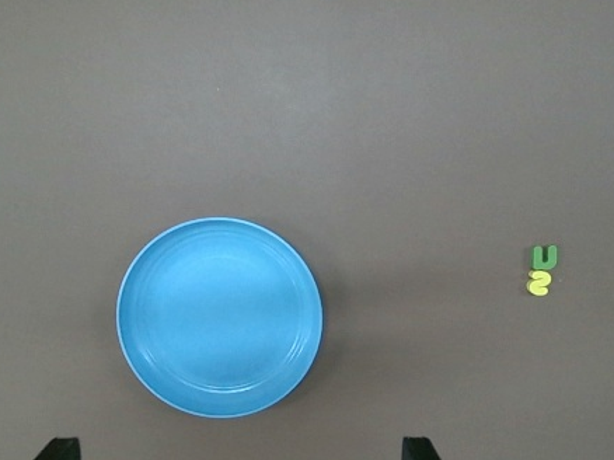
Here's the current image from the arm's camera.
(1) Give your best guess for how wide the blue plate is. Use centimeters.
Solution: 19.7
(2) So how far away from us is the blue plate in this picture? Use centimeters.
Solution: 53.8
